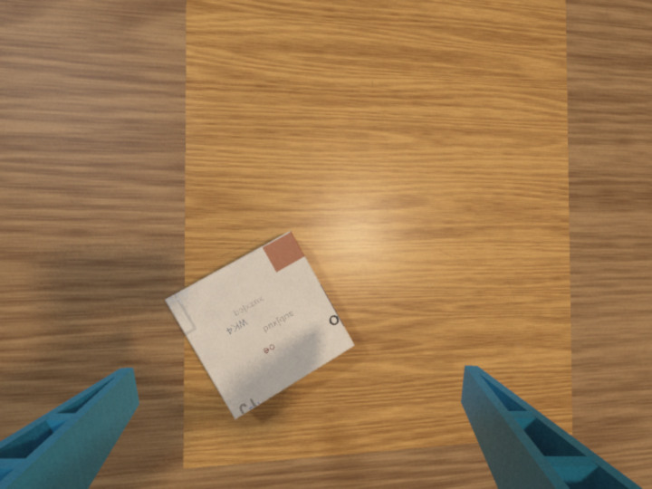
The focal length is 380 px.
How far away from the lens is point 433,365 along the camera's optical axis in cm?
27.3

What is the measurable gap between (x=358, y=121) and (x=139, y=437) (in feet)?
0.83

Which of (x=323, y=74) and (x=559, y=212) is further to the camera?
(x=559, y=212)

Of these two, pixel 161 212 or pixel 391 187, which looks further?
pixel 391 187

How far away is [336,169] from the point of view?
265 mm

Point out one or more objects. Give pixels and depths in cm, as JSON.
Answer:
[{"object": "box", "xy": [260, 323], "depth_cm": 22.8}]

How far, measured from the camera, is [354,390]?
0.864ft

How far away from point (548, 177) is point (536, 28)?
0.12m

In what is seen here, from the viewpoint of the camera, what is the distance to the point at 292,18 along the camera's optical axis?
10.31 inches

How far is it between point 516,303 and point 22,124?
35.5 centimetres

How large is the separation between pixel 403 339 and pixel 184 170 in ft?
0.62

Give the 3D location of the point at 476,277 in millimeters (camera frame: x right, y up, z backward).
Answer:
(111, -24, -280)

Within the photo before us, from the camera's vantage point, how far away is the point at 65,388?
0.23m

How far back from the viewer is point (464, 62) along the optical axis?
28.2 cm

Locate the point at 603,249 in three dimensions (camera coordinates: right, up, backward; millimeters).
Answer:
(218, -4, -298)

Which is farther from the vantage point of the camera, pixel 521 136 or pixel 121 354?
pixel 521 136

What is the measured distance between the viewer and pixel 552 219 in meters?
0.29

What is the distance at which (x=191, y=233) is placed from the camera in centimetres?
24.8
